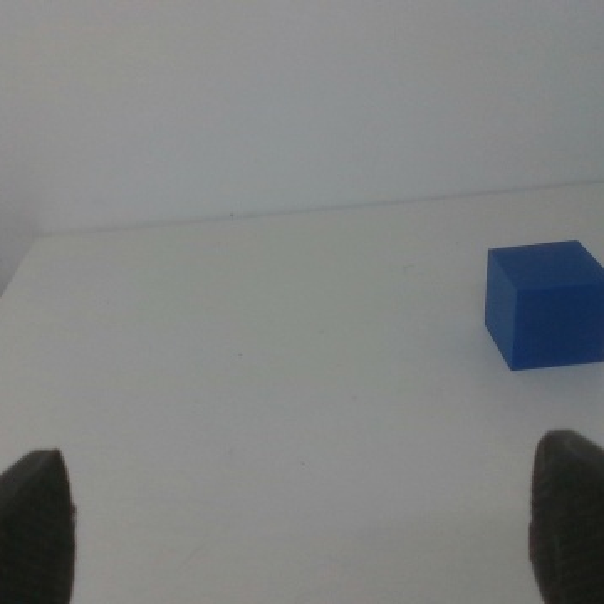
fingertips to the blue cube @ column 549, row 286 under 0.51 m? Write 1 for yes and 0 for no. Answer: 1
